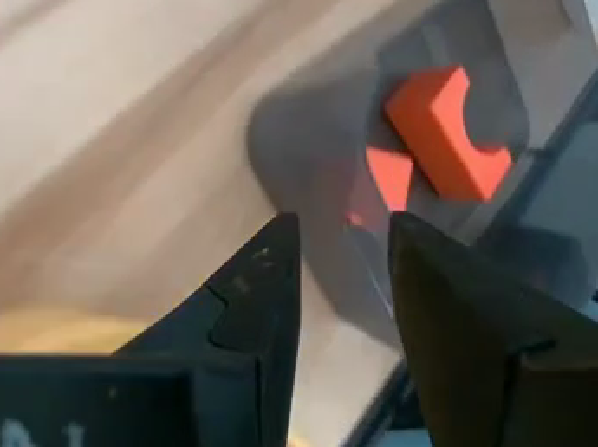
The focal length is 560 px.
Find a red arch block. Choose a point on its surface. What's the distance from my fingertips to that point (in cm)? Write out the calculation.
Where the fingertips would meet: pixel (339, 245), depth: about 11.0 cm
Red arch block: pixel (465, 170), depth: about 25.5 cm
Forward = object depth - fingertip depth = 25.5 - 11.0 = 14.5 cm
Right of the fingertips: about 7.1 cm
Down from the fingertips: about -0.9 cm
Straight-line distance = sqrt(forward^2 + right^2 + down^2) = sqrt(14.5^2 + 7.1^2 + (-0.9)^2) = 16.2 cm
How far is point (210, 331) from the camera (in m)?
0.062
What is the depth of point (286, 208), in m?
0.231
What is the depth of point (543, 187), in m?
0.324
